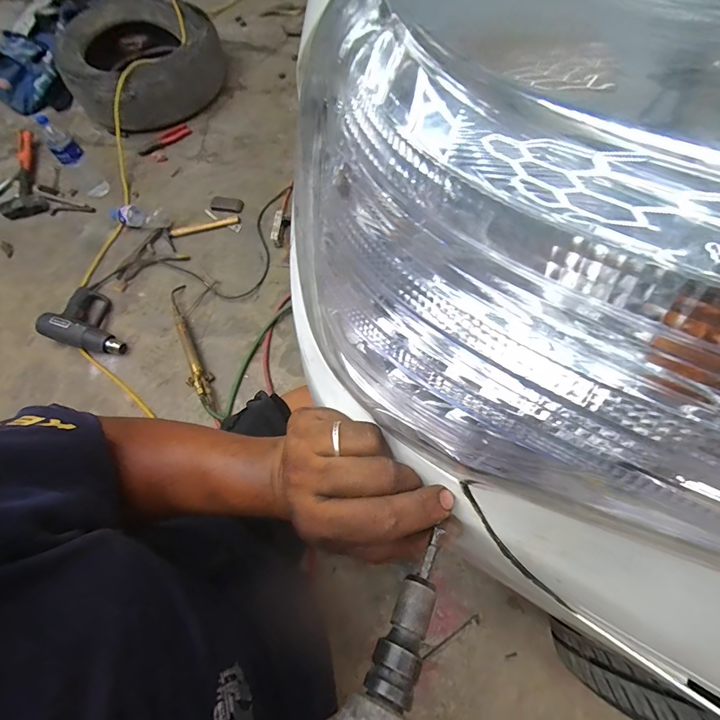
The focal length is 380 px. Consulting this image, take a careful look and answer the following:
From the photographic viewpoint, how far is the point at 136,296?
1.06m

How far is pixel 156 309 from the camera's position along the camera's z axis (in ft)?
3.34

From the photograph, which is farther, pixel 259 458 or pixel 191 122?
pixel 191 122

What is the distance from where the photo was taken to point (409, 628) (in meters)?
0.18

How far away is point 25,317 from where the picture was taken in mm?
1064

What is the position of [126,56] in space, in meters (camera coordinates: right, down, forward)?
(-0.931, -1.212, 1.507)

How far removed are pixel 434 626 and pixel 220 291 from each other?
0.96m

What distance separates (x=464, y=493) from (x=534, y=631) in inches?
30.01

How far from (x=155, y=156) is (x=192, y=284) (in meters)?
0.60

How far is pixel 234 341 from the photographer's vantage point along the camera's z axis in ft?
3.32

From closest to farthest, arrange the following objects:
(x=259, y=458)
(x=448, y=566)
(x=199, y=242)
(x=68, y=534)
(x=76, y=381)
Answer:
(x=68, y=534), (x=259, y=458), (x=448, y=566), (x=76, y=381), (x=199, y=242)

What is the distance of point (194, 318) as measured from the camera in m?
1.03

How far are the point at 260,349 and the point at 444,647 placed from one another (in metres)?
0.78

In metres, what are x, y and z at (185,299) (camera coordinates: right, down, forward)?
(-0.488, -0.169, 1.057)

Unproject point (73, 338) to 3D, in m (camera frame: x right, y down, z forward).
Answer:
(-0.751, -0.056, 0.991)

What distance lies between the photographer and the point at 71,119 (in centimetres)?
134.7

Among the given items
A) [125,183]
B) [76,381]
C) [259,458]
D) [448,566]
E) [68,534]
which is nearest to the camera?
[68,534]

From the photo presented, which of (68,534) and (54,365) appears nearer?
(68,534)

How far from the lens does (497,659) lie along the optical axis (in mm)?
740

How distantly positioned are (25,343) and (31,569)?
1170 mm

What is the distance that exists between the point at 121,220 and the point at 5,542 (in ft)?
4.12

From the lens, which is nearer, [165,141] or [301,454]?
[301,454]

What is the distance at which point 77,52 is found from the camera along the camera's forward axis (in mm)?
1402
